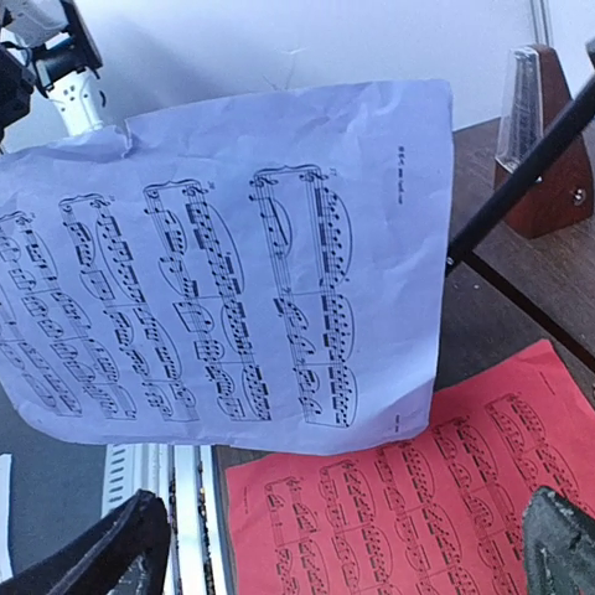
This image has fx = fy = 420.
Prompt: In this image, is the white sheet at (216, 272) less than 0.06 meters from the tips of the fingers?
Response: Nope.

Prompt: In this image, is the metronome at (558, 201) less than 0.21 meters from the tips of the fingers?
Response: Nope.

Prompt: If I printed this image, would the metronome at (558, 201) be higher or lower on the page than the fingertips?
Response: Higher.

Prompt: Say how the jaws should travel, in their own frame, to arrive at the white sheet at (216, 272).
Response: 0.054 meters to the left / 0.025 meters up / 0.103 meters forward.

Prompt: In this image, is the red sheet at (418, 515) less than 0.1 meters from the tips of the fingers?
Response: Nope.

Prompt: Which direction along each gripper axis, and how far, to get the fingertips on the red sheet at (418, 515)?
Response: 0.055 meters to the right / 0.159 meters down / 0.117 meters forward.

